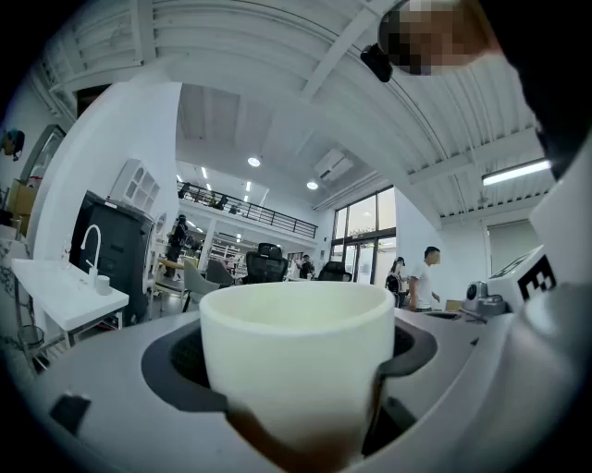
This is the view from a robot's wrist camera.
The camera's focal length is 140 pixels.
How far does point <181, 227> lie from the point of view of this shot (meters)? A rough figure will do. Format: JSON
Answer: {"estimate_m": 3.0}
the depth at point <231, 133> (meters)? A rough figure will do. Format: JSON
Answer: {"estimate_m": 4.9}
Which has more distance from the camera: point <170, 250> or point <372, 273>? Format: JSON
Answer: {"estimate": "point <372, 273>"}
